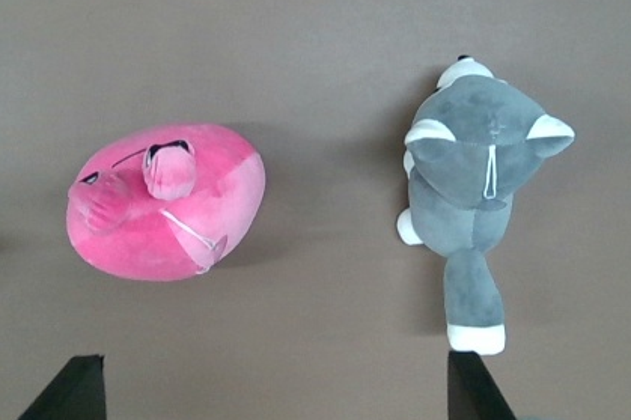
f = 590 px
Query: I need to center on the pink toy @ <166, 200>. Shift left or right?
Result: Left
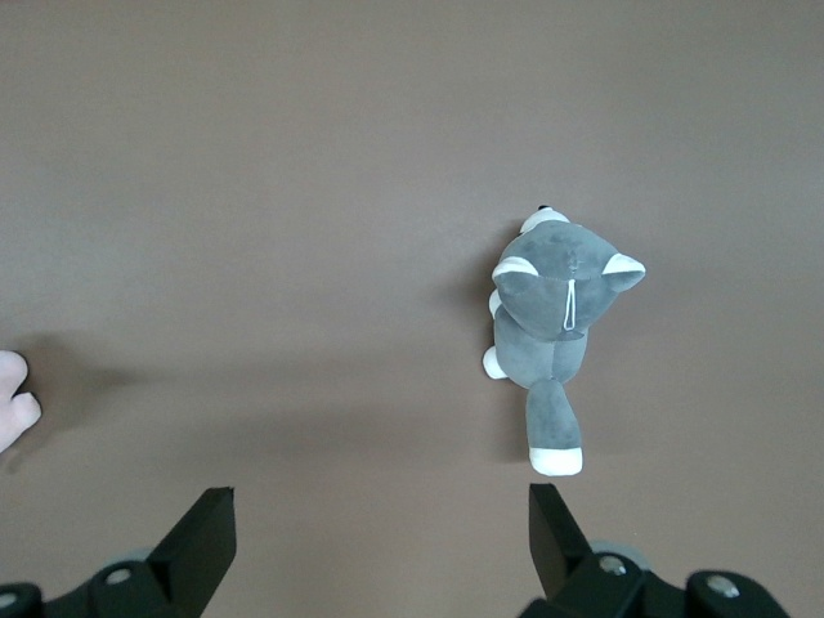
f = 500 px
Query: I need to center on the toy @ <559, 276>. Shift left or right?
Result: Right
